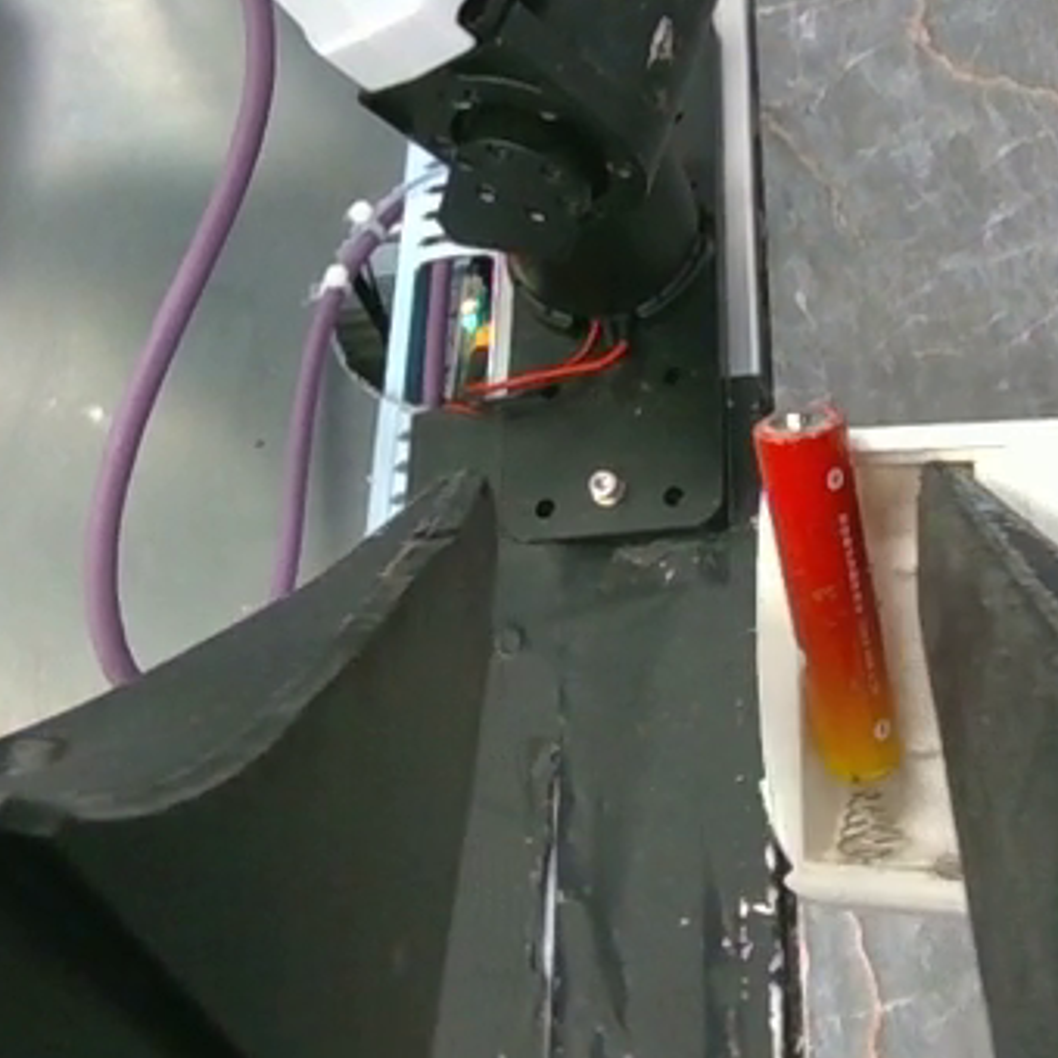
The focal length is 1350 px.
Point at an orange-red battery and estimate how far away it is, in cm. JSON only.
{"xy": [804, 449], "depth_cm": 14.4}
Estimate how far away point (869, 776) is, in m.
0.150
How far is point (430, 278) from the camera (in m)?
0.468
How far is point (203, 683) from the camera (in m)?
0.086
